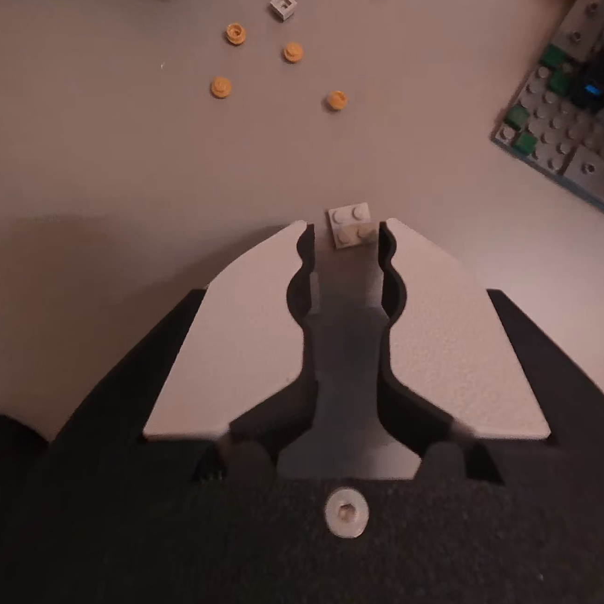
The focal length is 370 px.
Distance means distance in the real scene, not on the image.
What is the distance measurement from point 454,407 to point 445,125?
4.99 inches

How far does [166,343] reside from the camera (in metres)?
0.086

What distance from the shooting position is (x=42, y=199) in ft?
0.504

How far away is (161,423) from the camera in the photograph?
7.1cm

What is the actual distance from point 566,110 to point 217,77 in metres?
0.147

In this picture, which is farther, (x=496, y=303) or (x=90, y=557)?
(x=496, y=303)

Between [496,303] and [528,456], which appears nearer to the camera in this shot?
[528,456]

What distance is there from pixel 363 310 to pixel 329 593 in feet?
0.359

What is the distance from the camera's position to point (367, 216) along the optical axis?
0.146m

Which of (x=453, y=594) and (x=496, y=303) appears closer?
(x=453, y=594)

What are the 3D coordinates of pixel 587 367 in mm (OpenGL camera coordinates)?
(120, -26, -148)

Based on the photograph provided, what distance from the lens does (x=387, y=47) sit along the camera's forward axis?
5.65 inches

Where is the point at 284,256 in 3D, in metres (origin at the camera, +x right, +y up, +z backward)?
(-0.004, 0.014, -0.107)

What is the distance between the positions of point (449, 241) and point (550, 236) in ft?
0.145

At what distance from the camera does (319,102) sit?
0.480ft

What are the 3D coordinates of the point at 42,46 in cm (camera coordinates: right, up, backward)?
(-10.2, 10.3, -15.0)

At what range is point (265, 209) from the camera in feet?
0.493

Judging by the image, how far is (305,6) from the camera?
0.144 metres

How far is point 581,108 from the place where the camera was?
5.41 inches

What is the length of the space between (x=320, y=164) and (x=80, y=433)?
0.118 meters
